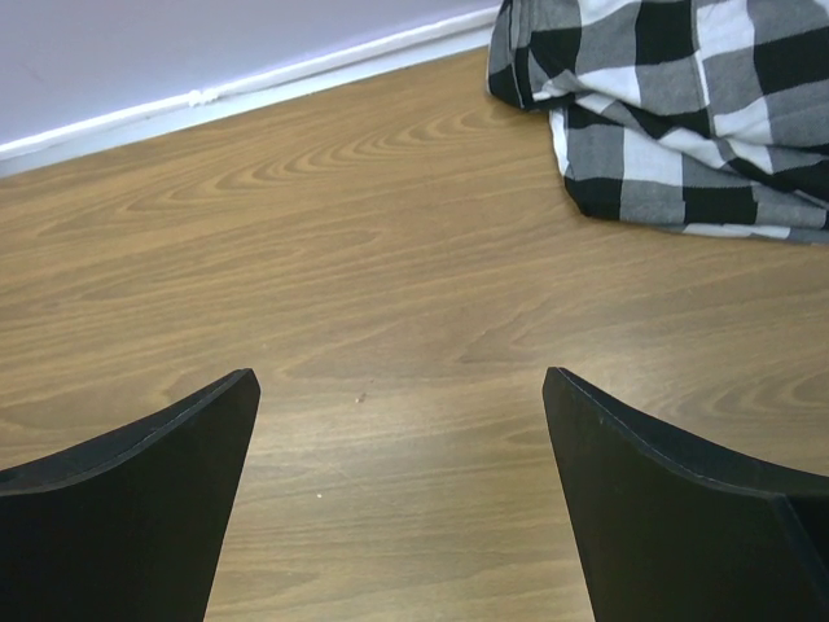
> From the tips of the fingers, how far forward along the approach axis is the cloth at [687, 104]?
23.0 cm
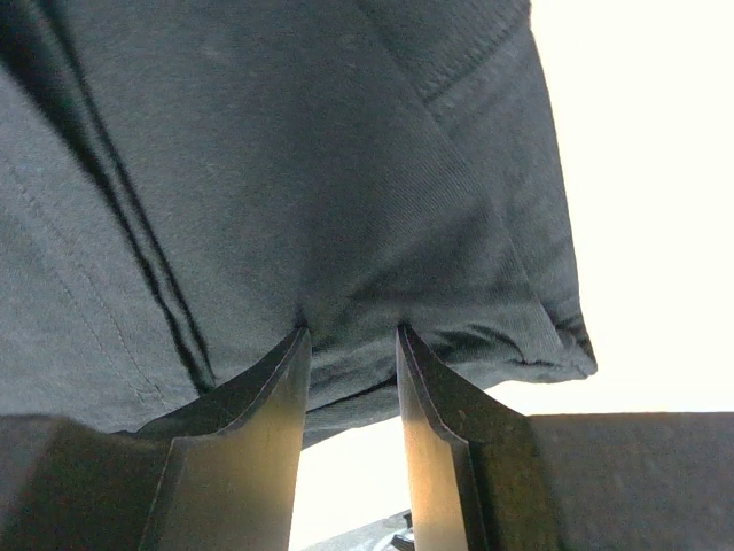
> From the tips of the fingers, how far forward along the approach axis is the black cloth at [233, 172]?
1.5 cm
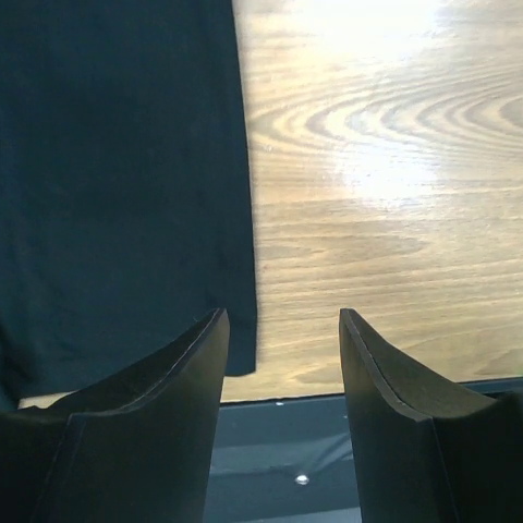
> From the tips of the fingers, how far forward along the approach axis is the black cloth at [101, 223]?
9.0 cm
